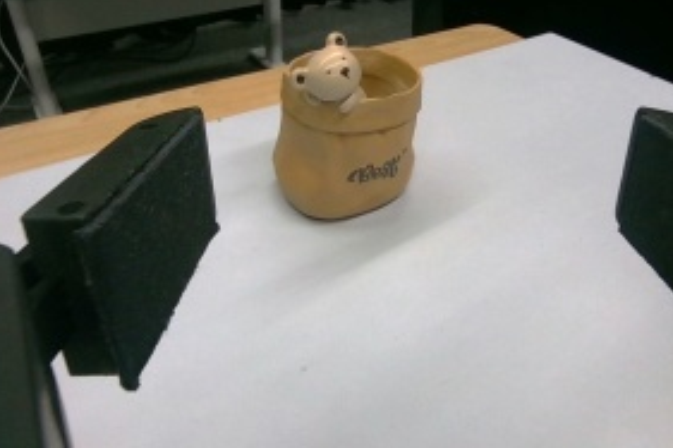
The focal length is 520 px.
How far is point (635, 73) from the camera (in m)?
0.52
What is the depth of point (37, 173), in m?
0.32
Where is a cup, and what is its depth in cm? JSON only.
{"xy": [348, 135], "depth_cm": 27.2}
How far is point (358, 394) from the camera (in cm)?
21.8
